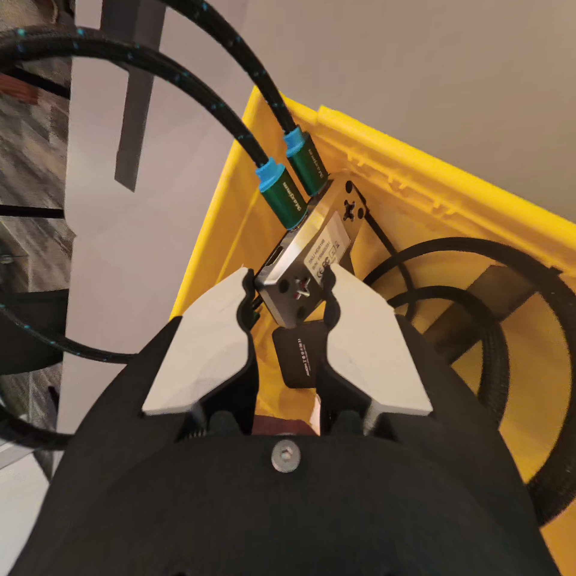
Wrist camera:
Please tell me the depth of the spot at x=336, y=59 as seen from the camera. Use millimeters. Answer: Roughly 183 mm
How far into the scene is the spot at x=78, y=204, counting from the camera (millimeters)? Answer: Roughly 408 mm
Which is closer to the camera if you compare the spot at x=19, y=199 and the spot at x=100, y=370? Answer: The spot at x=100, y=370
